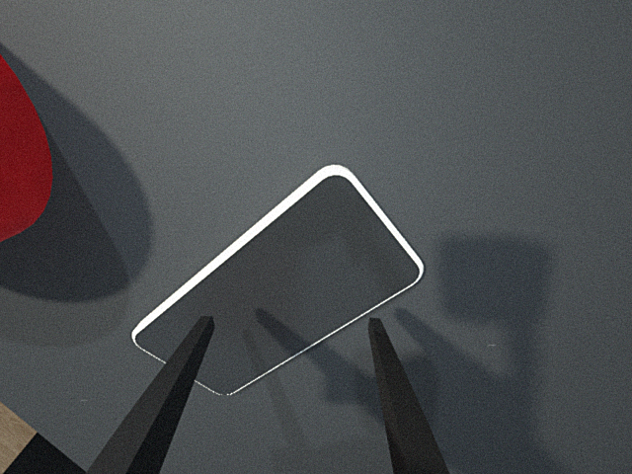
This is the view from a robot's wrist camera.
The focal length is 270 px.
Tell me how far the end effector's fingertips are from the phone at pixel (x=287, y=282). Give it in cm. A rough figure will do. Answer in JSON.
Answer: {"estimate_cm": 2}
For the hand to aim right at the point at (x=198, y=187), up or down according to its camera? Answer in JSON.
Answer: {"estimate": "up"}
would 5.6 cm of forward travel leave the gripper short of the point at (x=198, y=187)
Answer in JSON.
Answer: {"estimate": false}
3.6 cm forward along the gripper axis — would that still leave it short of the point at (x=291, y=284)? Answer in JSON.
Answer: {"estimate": false}
